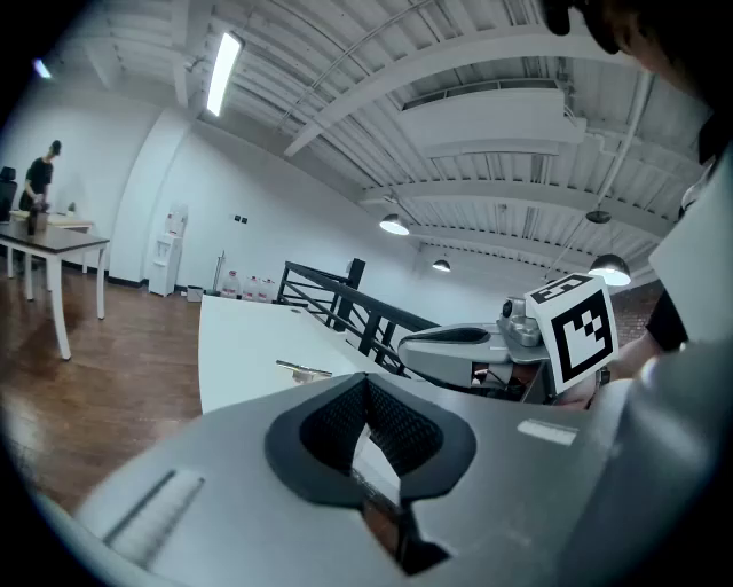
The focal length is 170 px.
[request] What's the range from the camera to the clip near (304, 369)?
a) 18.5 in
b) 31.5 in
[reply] a)
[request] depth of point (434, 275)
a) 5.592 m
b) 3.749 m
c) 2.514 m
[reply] a)
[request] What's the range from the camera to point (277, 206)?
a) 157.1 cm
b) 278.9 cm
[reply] b)
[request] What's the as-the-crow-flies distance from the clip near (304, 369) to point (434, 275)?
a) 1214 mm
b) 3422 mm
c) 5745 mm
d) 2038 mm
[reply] c)
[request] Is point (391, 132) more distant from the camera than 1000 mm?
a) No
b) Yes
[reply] b)
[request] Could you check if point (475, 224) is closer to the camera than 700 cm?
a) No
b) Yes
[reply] b)
